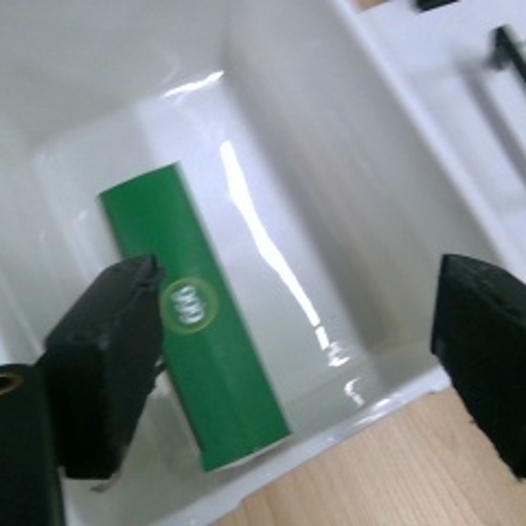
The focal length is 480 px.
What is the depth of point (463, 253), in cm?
19.0
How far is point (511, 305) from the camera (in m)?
0.075
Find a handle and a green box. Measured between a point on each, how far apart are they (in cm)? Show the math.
Handle: at (507, 53), depth ≈ 27.2 cm
Green box: at (231, 404), depth ≈ 14.8 cm
Offset across the image ≈ 22.3 cm
Depth offset = 27.2 - 14.8 = 12.4 cm
Straight-line distance = sqrt(offset across the image^2 + depth offset^2) = sqrt(22.3^2 + 12.4^2) = 25.5 cm
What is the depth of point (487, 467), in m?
0.269
